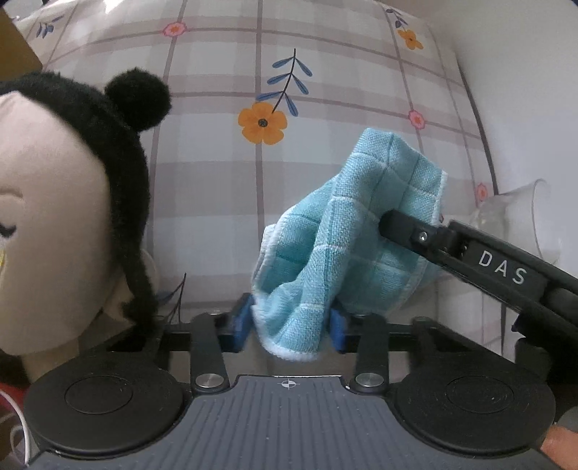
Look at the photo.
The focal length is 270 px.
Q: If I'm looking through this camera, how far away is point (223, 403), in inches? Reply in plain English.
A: Close to 2.0 inches.
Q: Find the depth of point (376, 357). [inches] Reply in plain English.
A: I'd estimate 2.7 inches.
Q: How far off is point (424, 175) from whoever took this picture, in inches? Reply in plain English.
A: The depth is 5.8 inches.
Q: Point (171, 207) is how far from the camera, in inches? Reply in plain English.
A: It's about 6.4 inches away.
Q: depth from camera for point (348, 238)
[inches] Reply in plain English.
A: The camera is 4.8 inches from point (348, 238).
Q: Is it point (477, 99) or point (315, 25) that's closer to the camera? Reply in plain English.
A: That would be point (315, 25).
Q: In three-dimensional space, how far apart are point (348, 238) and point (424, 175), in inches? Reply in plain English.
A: My estimate is 2.8 inches.
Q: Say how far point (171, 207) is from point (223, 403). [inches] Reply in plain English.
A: About 5.5 inches apart.
